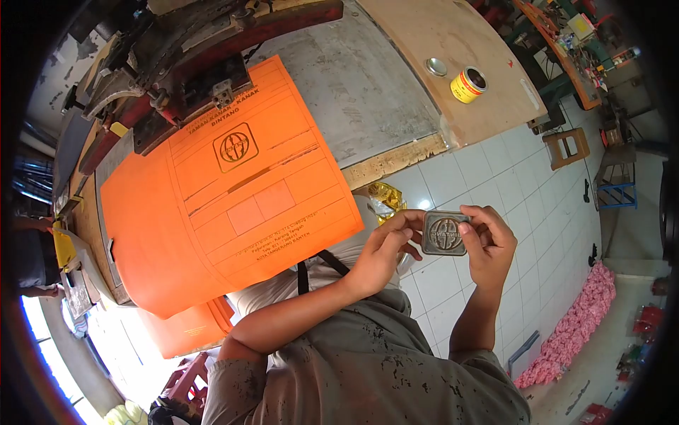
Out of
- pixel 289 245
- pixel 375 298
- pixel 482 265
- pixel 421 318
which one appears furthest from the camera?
pixel 421 318

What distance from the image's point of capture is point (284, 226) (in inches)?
11.73

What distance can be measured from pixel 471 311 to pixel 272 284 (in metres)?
0.443

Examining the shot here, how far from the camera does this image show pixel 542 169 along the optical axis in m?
1.386

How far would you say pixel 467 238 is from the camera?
25.1 centimetres

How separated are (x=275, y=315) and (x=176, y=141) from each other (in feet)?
1.105

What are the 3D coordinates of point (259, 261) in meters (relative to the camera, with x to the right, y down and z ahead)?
(-0.131, 0.078, 0.307)

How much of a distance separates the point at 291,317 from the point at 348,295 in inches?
3.84

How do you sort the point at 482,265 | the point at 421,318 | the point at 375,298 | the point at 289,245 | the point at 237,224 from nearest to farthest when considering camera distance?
the point at 482,265, the point at 237,224, the point at 289,245, the point at 375,298, the point at 421,318

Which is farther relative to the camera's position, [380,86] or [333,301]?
[380,86]

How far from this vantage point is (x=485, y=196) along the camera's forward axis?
130.1cm

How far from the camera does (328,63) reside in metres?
0.316

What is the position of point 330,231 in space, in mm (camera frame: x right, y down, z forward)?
(-22, 31, 329)

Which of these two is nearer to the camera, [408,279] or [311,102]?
[311,102]

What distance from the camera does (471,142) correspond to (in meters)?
0.335

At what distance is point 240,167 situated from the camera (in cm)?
28.9

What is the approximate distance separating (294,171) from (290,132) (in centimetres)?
5.9

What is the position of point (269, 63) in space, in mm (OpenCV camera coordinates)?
(-134, -258, 300)

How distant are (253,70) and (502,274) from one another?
52.2 centimetres

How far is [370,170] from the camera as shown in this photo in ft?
1.034

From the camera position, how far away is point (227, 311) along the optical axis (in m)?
0.668

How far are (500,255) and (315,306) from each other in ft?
0.891
